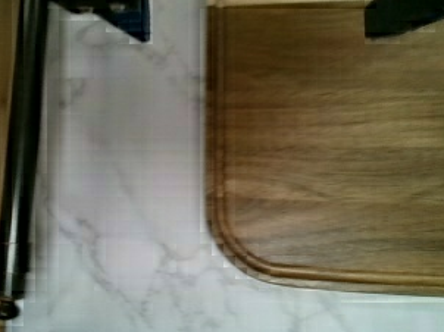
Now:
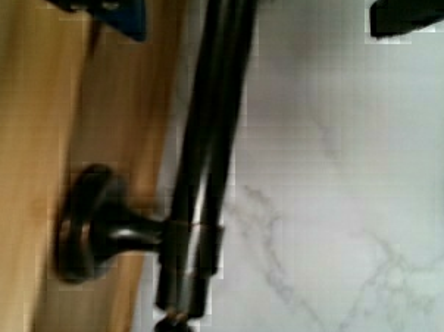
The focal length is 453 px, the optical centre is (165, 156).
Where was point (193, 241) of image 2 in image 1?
[10, 253]
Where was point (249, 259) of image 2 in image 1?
[81, 267]
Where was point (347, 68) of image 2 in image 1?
[134, 132]
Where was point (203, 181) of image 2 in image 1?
[15, 214]
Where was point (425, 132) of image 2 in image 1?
[182, 170]
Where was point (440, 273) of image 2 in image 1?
[197, 259]
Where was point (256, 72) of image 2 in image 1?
[78, 138]
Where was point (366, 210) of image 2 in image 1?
[152, 224]
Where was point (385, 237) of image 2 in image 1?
[164, 240]
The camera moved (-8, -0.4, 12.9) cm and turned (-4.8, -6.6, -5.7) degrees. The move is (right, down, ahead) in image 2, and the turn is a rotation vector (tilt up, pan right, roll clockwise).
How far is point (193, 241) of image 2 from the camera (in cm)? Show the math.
In image 1: (10, 253)
Lens distortion: small
Without the rotation = (10, 253) rotated by (4.8, 6.6, 5.7) degrees = (61, 199)
Shift in x = 61 − 193 = -132 px
Pixels from centre = 61 − 165 = -104 px
Depth = (focal length × move right − pixels from centre × move ahead) / shift = (453 × (-8) − (-104) × 12.9) / (-132) = (-3624 − (-1341.6)) / (-132) = -2282.4 / (-132) = 17.3 cm
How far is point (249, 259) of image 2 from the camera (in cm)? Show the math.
In image 1: (81, 267)
Lens distortion: small
Without the rotation = (81, 267) rotated by (4.8, 6.6, 5.7) degrees = (127, 220)
Shift in x = 127 − 249 = -122 px
Pixels from centre = 127 − 165 = -38 px
Depth = (focal length × move right − pixels from centre × move ahead) / shift = (453 × (-8) − (-38) × 12.9) / (-122) = (-3624 − (-490.2)) / (-122) = -3133.8 / (-122) = 25.7 cm
